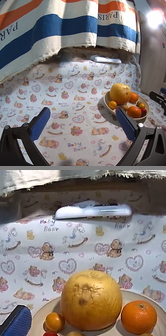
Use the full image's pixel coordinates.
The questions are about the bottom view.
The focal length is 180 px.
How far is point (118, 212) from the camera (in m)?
0.307
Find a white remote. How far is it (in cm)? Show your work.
Location: (94, 212)
Endpoints: (57, 210), (130, 208)
Size in the image = √((130 − 57)² + (210 − 208)²) = 73 px
Real size ≈ 13.4 cm
Distance = focal length × real size ÷ size in the image = 180 × 13.4 ÷ 73 = 33.0 cm
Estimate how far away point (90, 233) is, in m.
0.326
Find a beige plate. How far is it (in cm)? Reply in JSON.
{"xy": [162, 320], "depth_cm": 23.1}
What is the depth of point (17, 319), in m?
0.083
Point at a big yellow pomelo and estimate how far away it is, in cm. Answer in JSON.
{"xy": [90, 301], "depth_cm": 21.1}
